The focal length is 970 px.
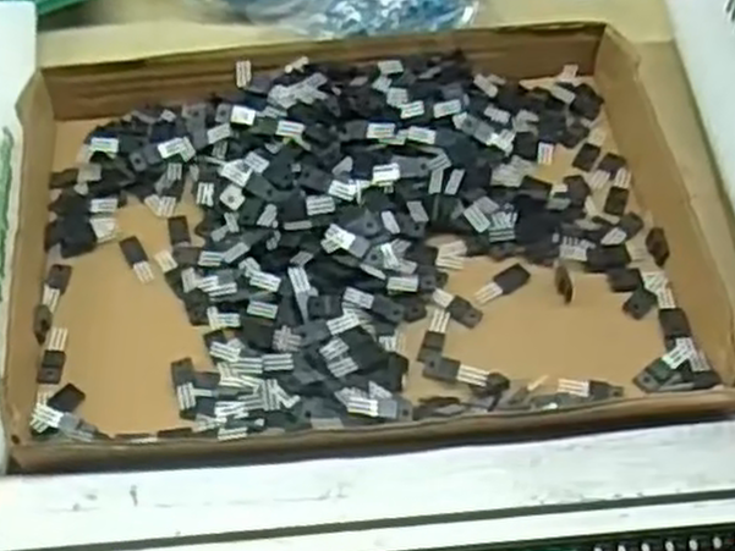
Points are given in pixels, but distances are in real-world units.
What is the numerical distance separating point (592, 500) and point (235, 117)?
0.860ft

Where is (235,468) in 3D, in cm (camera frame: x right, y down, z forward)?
(-5.4, 7.9, 39.1)

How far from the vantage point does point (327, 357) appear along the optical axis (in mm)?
428

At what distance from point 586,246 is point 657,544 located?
0.499ft

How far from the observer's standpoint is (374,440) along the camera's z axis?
386 millimetres

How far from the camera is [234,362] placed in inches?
17.15

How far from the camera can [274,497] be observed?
38.4cm

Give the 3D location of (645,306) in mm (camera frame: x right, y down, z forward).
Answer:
(128, 15, 470)

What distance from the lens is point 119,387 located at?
43.1cm

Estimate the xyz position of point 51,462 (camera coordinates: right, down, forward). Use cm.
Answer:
(-12.9, 7.6, 38.2)

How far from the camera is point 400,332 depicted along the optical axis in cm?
45.1

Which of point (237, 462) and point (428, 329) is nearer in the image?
point (237, 462)

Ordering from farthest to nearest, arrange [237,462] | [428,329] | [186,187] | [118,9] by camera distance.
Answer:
[118,9]
[186,187]
[428,329]
[237,462]

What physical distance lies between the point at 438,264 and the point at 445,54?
0.128m

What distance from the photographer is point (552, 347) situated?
45.4 centimetres

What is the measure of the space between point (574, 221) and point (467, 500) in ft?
0.551

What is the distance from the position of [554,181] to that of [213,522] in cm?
25.5

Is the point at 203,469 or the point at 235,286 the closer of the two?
the point at 203,469

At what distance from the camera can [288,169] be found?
48.8 centimetres

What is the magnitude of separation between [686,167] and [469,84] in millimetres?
120

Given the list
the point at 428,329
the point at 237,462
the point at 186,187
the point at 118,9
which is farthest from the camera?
the point at 118,9

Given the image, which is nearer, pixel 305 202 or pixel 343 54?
pixel 305 202

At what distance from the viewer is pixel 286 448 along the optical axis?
0.381 m
